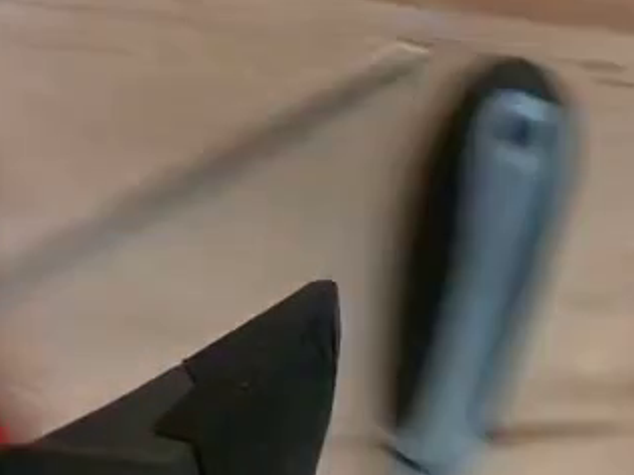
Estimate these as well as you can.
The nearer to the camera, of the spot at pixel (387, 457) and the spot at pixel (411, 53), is the spot at pixel (411, 53).
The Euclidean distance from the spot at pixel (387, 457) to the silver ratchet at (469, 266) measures six centimetres.
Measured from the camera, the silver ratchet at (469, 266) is twelve centimetres away.
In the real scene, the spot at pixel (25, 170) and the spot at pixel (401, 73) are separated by six centimetres, point to point.
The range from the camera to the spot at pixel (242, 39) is eleven centimetres.
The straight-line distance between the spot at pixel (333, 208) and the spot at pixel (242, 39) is three centimetres.
